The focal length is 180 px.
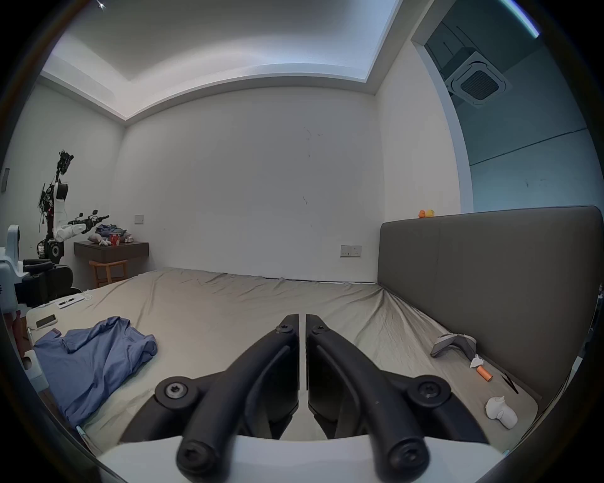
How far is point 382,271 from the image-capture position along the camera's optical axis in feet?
4.244

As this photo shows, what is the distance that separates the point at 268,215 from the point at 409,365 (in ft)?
4.274

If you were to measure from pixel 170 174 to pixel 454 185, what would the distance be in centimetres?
218.3

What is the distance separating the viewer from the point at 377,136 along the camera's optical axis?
135.3 centimetres

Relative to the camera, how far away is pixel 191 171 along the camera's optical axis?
4.473 feet

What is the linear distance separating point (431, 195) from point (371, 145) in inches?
32.63

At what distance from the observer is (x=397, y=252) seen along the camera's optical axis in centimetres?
106.2

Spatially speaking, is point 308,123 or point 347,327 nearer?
point 347,327

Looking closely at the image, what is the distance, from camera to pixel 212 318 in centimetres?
67.4

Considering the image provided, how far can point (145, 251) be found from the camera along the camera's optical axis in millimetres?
1364

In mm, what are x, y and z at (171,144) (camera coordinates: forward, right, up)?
(1342, -1350, 1005)

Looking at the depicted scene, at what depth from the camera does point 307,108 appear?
1.341m

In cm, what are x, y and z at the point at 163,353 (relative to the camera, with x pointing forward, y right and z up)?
(37.8, -44.0, -35.4)

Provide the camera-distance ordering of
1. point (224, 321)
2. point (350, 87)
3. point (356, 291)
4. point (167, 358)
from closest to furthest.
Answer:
point (167, 358) → point (224, 321) → point (356, 291) → point (350, 87)

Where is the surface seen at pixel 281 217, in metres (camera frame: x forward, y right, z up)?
(1.393, -0.166, 0.190)

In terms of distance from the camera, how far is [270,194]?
54.46 inches

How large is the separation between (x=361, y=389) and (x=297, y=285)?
1.247m

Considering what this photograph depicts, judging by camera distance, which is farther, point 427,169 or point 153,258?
point 153,258

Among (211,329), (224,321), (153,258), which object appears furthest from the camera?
(153,258)

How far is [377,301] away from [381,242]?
0.540m

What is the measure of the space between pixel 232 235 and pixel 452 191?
1.512 metres

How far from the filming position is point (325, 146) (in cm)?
136.2

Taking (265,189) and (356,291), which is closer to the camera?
(356,291)
